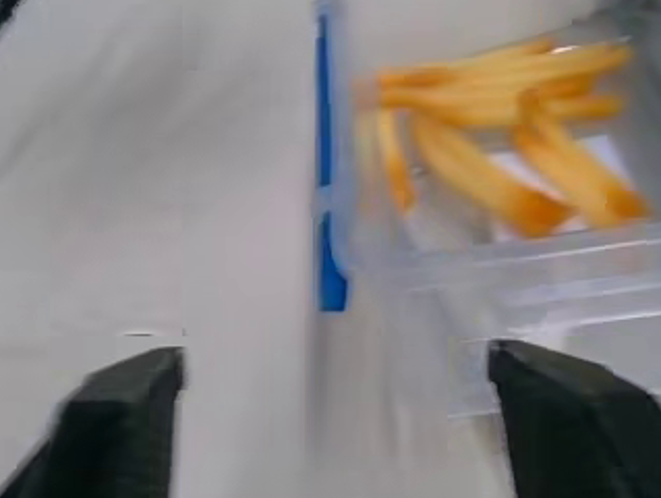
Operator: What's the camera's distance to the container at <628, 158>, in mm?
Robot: 314
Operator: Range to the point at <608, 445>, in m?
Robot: 0.070
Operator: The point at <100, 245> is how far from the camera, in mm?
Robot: 360
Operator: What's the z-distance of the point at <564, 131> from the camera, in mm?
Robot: 321
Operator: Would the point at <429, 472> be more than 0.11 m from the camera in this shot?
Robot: Yes.
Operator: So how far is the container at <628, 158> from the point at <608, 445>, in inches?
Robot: 10.4
